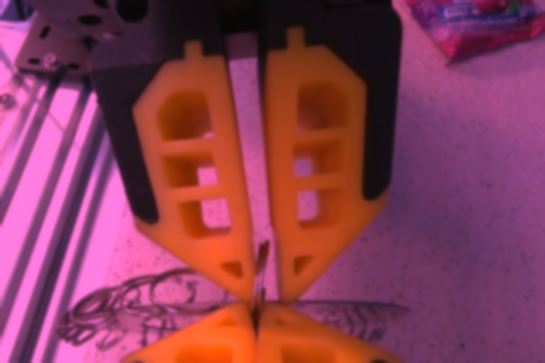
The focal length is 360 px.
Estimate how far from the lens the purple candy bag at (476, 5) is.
The purple candy bag at (476, 5) sits about 351mm away.
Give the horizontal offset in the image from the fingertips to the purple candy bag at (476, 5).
Around 218mm right.
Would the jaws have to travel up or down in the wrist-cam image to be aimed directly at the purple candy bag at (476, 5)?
Should be up.
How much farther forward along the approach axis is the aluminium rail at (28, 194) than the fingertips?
175mm in the pointing direction.
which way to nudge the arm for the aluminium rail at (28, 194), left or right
For the aluminium rail at (28, 194), it's left.
